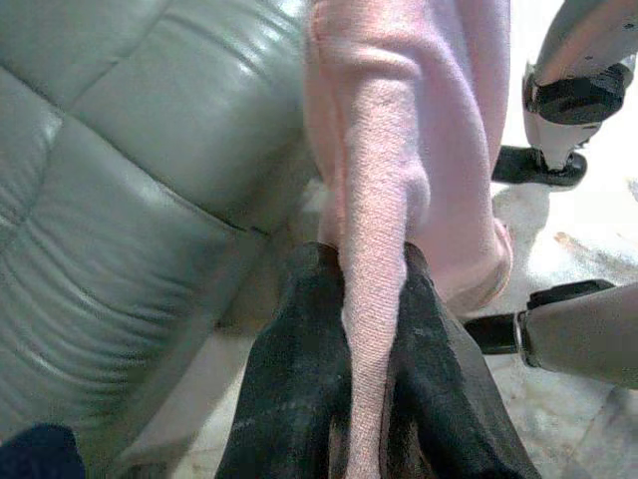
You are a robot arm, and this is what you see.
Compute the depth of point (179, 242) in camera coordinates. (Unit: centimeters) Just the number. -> 44.3
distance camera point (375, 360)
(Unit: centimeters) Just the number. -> 6.3
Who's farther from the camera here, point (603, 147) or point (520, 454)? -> point (603, 147)
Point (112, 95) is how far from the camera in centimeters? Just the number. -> 47.1
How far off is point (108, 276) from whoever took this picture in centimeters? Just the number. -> 42.7
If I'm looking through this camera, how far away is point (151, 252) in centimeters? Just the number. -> 43.3
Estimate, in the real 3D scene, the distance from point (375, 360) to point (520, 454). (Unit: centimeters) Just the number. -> 2.3
